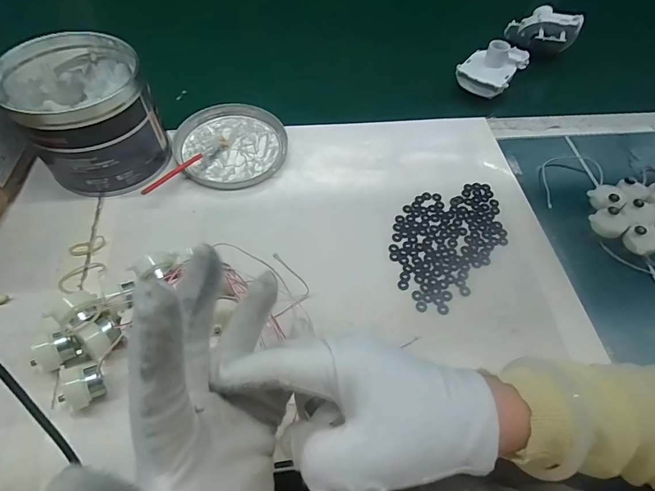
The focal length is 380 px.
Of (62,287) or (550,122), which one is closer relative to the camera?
(62,287)

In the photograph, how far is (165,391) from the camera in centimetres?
13.6

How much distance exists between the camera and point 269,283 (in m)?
0.206

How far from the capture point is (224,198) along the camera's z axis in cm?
42.8

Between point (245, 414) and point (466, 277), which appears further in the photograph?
point (466, 277)

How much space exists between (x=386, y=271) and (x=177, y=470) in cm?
26.9

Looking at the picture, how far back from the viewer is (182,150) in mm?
462

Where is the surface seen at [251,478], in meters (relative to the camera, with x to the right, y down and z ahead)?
(-0.038, 0.116, 0.181)

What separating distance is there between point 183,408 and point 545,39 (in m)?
0.679

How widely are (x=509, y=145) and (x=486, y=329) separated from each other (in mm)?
263

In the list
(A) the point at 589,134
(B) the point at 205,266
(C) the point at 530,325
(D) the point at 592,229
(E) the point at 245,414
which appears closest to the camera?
(B) the point at 205,266

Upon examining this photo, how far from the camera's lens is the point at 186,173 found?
0.439 metres

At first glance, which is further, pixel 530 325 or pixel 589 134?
pixel 589 134

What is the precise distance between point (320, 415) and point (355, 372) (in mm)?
35

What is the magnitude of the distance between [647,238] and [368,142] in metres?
0.315

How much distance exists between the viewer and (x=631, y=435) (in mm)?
203

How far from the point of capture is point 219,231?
404 mm

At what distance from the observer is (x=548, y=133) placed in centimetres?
50.1

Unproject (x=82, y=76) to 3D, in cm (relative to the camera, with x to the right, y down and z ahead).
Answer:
(-26.8, -18.4, 44.2)

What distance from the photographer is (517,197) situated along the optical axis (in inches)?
17.19

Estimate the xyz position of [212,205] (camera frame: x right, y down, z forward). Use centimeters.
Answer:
(-12.4, -4.2, 42.1)

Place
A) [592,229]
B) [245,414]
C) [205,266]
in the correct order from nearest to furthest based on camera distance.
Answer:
[205,266], [245,414], [592,229]

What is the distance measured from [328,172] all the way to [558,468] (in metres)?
0.350
